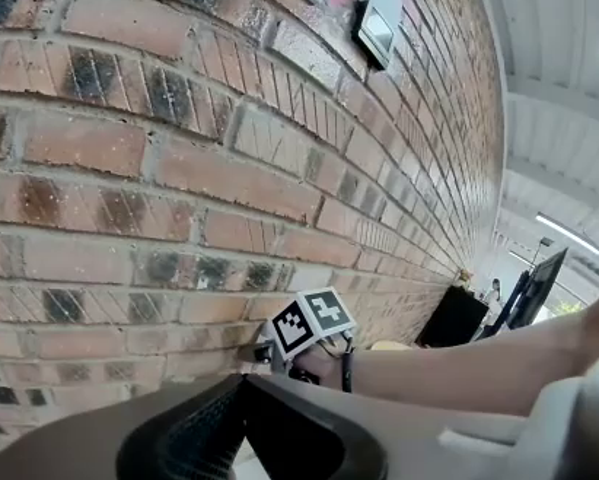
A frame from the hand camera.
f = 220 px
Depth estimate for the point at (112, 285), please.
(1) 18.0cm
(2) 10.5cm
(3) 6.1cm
1
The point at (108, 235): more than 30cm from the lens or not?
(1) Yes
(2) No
2
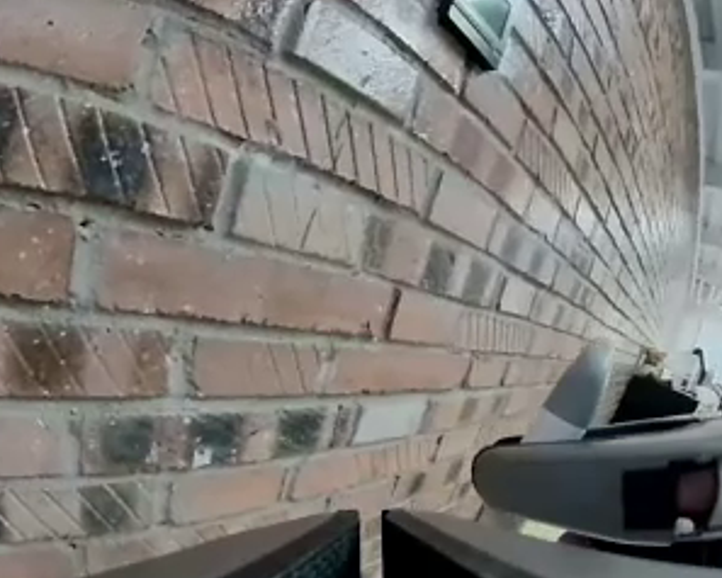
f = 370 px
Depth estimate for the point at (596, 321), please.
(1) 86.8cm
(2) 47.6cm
1
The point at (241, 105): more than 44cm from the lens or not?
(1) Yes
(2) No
2
